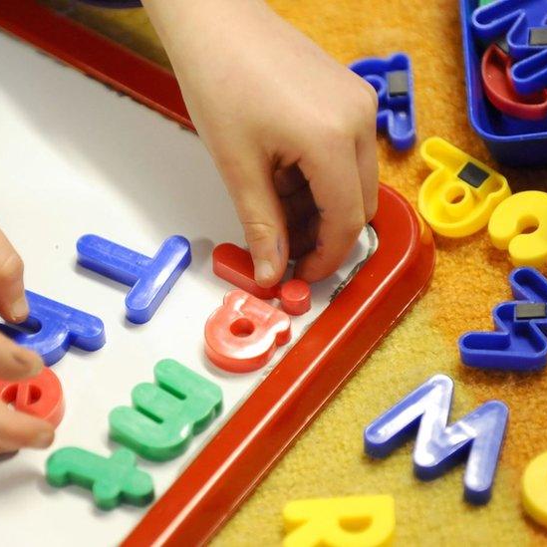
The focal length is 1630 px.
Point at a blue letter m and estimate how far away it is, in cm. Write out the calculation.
Location: (442, 436)
Opposite edges: (381, 415), (499, 455)
Size in the image = √((499 − 381)² + (455 − 415)²) = 125 px
True size ≈ 3.7 cm
Distance from the camera = focal length × true size ÷ size in the image = 1630 × 3.7 ÷ 125 = 48.2 cm
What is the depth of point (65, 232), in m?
0.54
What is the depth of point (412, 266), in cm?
51.7
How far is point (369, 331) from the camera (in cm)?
51.1
